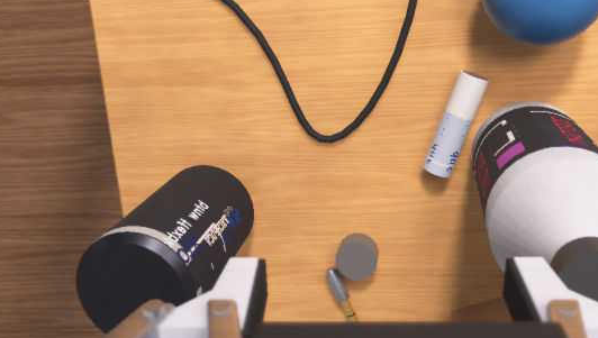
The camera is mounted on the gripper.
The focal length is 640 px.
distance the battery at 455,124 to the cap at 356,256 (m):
0.110
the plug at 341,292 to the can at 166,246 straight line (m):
0.153
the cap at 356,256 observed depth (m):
0.420
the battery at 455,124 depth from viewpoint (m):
0.377
